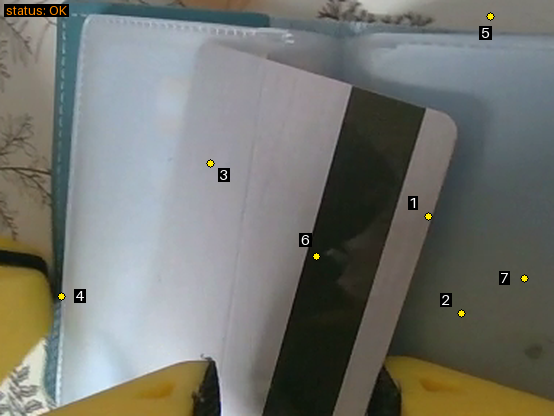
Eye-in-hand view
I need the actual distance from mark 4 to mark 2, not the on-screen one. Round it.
around 10 cm
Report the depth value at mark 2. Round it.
around 9 cm
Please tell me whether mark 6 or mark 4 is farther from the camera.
mark 4
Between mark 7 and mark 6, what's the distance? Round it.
around 3 cm
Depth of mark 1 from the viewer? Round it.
around 8 cm
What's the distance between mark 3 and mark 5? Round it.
around 5 cm
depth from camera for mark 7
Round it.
around 8 cm
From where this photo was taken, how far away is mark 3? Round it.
around 10 cm
